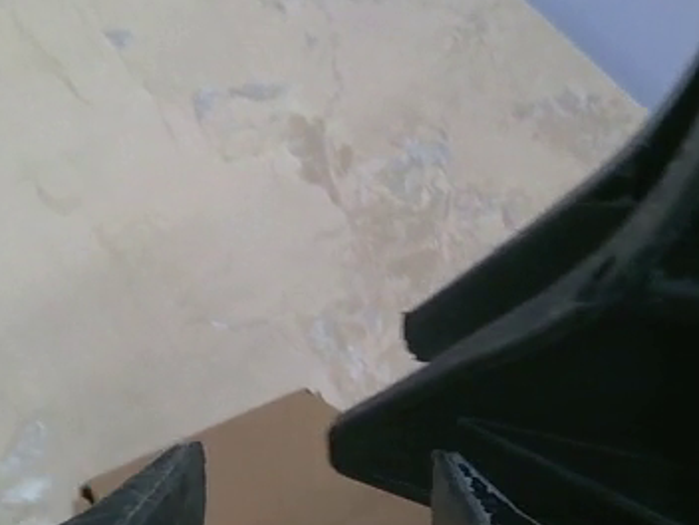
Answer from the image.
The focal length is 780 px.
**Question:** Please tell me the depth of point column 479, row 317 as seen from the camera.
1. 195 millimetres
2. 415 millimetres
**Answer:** 1.

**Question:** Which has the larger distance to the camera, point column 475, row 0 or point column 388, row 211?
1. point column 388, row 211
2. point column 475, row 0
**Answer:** 2.

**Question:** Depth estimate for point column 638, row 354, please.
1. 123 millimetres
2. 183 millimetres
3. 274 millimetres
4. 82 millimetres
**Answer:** 1.

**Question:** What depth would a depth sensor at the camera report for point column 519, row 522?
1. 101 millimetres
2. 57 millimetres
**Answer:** 1.

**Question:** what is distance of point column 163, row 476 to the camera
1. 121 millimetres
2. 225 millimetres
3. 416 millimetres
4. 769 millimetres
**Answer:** 1.

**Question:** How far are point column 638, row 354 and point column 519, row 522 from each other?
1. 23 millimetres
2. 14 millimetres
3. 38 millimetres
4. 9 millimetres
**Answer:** 3.

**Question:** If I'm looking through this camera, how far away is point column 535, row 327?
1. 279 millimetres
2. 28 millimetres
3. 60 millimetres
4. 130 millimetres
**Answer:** 4.

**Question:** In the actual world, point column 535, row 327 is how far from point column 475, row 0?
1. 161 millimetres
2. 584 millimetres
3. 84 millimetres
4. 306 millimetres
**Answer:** 2.

